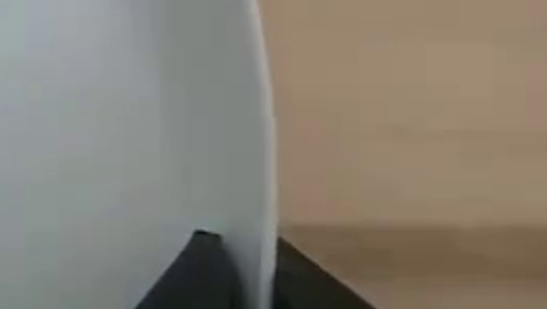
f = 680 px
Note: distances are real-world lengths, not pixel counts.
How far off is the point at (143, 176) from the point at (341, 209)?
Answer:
5.3 centimeters
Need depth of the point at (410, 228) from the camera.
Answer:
16.4 centimeters
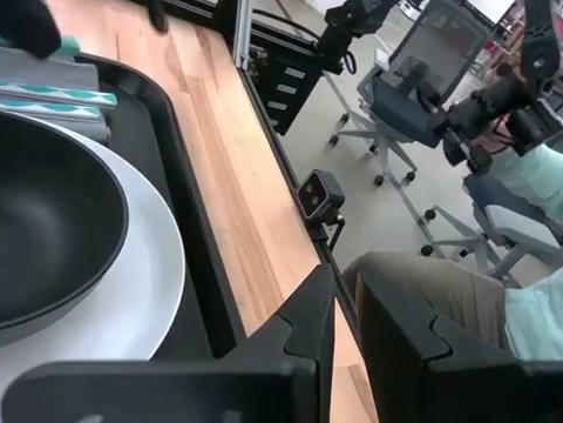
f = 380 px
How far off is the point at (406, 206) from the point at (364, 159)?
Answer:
46.3 centimeters
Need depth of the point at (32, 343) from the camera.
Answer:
25.2 centimeters
